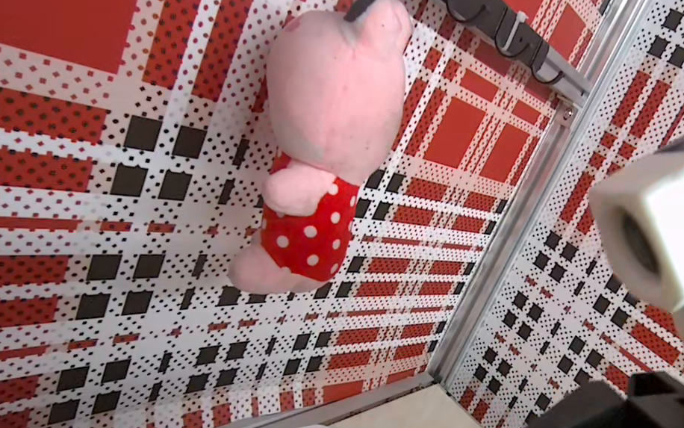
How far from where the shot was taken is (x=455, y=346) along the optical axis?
0.79 meters

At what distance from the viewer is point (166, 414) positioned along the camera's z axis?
1.751ft

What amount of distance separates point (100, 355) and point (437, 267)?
39.8 centimetres

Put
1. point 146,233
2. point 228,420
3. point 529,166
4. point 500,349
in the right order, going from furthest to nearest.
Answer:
1. point 500,349
2. point 529,166
3. point 228,420
4. point 146,233

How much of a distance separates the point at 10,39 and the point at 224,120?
12.2 centimetres

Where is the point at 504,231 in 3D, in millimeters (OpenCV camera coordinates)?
(245, 23, 730)

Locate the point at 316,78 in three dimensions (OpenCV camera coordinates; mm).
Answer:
(-10, -73, 324)

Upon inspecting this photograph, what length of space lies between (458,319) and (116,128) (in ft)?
1.81

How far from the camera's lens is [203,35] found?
0.37 meters

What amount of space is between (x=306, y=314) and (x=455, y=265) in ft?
0.78

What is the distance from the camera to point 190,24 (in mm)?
366

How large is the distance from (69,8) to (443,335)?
24.18 inches

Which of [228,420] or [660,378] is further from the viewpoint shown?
[228,420]

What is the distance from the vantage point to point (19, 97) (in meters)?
0.34

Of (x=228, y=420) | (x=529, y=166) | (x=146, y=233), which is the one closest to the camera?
(x=146, y=233)

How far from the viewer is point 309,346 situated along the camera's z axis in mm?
618

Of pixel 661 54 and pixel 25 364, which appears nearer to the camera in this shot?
pixel 25 364

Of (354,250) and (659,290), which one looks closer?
(659,290)

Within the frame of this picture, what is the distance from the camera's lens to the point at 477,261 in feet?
2.45

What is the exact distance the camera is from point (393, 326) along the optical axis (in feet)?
2.28

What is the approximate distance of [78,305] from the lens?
16.79 inches

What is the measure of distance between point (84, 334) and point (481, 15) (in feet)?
1.30

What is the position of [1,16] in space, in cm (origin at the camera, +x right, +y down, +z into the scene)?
(-15.8, -8.6, 31.6)
